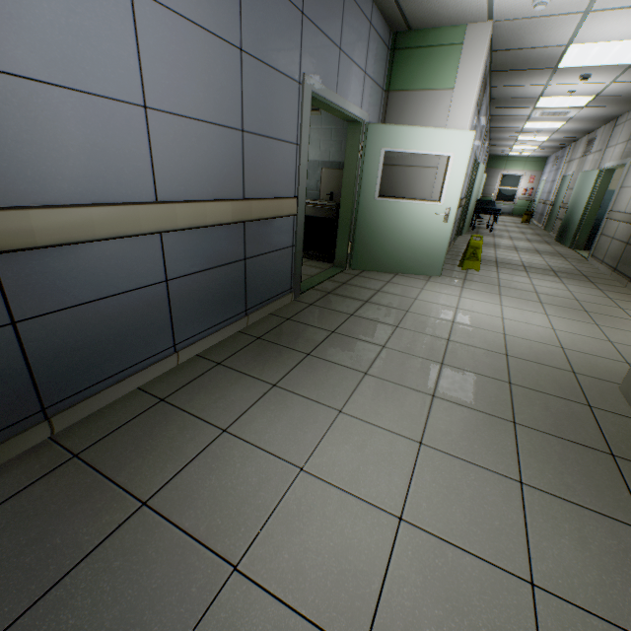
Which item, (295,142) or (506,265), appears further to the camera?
(506,265)

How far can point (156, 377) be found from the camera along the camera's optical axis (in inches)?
85.9

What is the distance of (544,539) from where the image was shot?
4.42ft

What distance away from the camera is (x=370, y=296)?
13.3 ft

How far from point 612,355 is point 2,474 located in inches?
179

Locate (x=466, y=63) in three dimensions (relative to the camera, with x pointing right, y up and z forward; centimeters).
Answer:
(202, 336, 421)

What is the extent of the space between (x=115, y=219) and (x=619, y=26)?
6.04m

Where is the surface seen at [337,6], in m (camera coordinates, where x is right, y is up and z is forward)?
(0.22, 3.03, 3.10)

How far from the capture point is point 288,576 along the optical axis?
116 centimetres

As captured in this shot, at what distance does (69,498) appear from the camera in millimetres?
1361

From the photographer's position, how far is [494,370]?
2.59 metres

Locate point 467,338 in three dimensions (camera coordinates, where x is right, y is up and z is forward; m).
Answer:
(1.50, -0.23, 3.10)

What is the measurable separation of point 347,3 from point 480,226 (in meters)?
11.6

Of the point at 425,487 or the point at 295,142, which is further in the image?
the point at 295,142

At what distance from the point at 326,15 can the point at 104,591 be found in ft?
14.1

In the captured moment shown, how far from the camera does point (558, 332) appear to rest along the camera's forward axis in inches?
134

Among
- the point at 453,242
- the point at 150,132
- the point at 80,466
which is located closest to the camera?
the point at 80,466

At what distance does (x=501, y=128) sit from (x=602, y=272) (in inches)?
273

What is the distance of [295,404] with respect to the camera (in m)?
2.02

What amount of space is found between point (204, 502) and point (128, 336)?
43.5 inches

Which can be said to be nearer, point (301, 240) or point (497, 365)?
point (497, 365)

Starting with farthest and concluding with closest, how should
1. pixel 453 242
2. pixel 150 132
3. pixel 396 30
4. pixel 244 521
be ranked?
1. pixel 453 242
2. pixel 396 30
3. pixel 150 132
4. pixel 244 521

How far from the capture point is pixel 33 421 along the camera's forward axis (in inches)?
62.3
